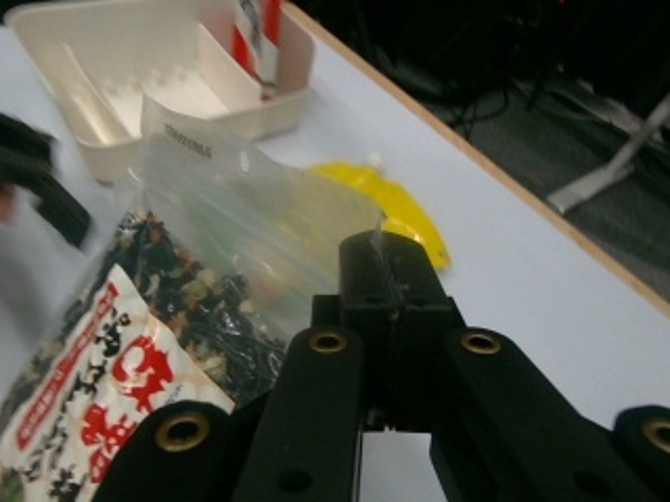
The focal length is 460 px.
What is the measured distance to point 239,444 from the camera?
0.059 meters

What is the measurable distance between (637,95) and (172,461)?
2308mm

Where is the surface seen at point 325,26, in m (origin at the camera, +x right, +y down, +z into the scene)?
(-0.034, -0.807, 1.625)

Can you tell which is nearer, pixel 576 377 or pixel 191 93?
pixel 576 377

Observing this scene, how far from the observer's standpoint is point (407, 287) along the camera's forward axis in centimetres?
8.3

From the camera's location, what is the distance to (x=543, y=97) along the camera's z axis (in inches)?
74.74

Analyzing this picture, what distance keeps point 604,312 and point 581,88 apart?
194.7 centimetres

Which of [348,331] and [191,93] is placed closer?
[348,331]

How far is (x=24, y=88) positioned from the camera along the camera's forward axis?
44.7cm

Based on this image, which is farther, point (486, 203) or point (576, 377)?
point (486, 203)

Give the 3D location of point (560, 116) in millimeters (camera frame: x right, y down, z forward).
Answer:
(917, -550, 1849)

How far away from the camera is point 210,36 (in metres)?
0.457

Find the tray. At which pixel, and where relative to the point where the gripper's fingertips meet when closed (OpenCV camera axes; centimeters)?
(149,63), offset (-20.0, -20.1, 35.5)

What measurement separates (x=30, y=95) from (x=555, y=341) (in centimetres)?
53.9

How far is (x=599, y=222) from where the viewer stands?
1506 millimetres

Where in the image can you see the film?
[350,235]

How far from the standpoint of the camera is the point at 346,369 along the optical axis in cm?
6.5

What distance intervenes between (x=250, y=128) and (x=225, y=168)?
27.3 centimetres

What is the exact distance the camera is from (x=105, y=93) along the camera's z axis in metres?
0.456
